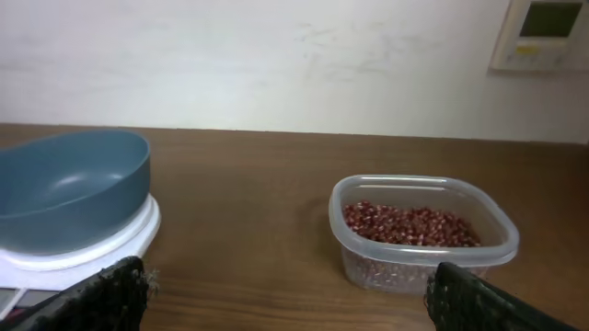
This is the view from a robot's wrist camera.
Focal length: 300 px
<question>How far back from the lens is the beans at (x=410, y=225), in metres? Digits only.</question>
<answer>0.311</answer>
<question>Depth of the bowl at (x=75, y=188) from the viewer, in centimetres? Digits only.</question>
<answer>36.2</answer>
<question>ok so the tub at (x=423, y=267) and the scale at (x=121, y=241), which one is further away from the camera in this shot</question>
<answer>scale</answer>
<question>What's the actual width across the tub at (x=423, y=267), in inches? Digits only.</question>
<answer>6.2</answer>
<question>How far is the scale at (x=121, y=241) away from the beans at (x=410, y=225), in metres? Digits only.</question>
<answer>0.297</answer>
